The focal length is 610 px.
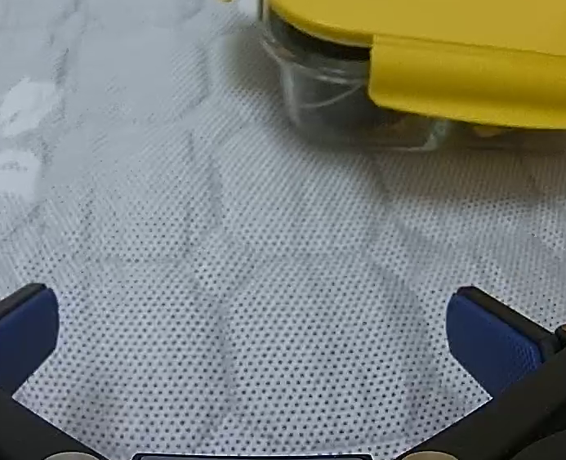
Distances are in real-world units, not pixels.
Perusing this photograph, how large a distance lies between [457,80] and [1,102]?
0.680 ft

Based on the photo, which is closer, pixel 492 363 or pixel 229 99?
pixel 492 363

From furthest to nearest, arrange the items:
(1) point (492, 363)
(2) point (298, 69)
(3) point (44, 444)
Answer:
(2) point (298, 69) > (1) point (492, 363) > (3) point (44, 444)

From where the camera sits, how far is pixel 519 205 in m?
0.254

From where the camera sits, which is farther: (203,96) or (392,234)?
(203,96)

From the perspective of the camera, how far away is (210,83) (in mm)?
286

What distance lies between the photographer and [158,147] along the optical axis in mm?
258

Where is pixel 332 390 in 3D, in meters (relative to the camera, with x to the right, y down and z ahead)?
(0.017, 0.054, 0.200)

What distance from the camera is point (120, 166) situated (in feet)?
0.816

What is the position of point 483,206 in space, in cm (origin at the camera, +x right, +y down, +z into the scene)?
(8.6, -0.9, 25.4)

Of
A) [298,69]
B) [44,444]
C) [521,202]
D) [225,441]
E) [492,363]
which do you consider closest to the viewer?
[44,444]

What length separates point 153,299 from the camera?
0.701 ft

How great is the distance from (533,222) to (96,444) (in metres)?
0.193

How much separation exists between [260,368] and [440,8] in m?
0.152

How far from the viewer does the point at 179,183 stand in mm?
247

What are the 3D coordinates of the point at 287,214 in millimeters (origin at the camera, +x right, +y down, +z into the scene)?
(2, -6, 243)

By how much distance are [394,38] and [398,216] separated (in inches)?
2.96

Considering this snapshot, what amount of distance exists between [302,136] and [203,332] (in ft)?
0.346

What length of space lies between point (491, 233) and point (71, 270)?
16.7 cm

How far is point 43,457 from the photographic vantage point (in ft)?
0.215

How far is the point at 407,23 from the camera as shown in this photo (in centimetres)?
21.4

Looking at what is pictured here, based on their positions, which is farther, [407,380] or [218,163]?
[218,163]

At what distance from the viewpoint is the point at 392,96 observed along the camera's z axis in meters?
0.210
